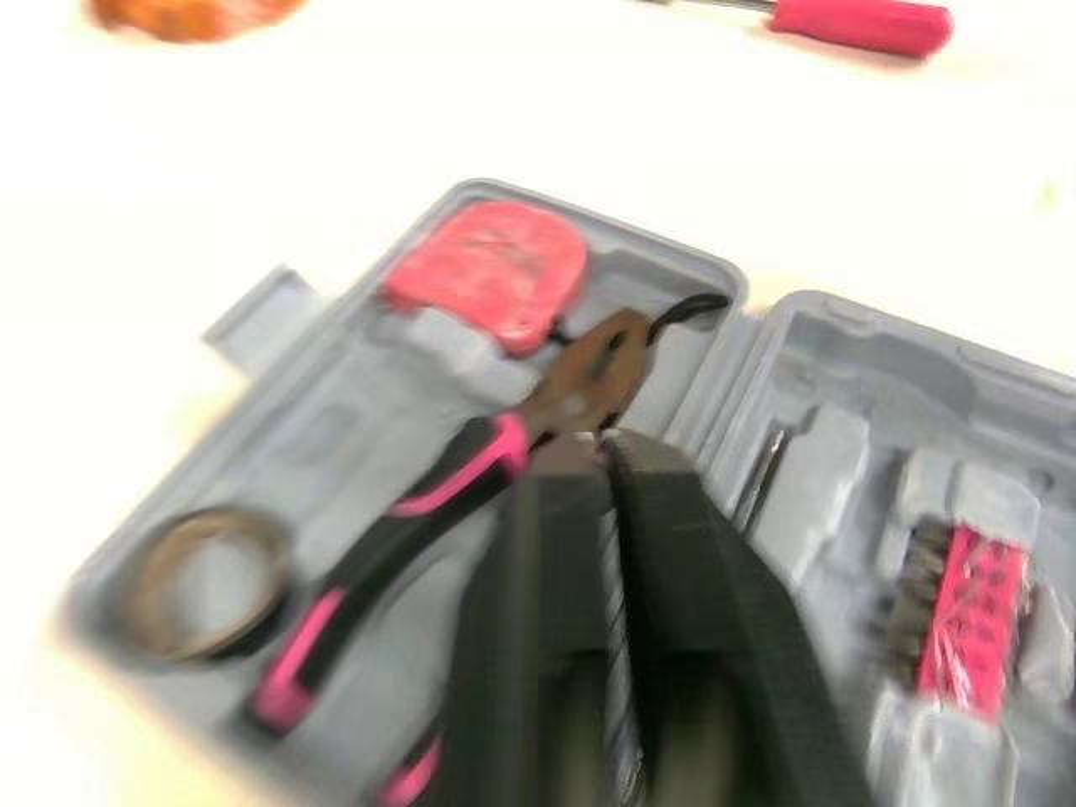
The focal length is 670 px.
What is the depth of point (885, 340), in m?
0.209
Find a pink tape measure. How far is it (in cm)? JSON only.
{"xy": [490, 271], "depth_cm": 22.7}
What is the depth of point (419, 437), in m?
0.198
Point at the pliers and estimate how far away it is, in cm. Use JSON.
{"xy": [506, 444], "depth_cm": 18.9}
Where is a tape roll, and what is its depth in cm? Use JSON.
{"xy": [204, 580], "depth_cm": 17.5}
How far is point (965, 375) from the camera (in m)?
0.204
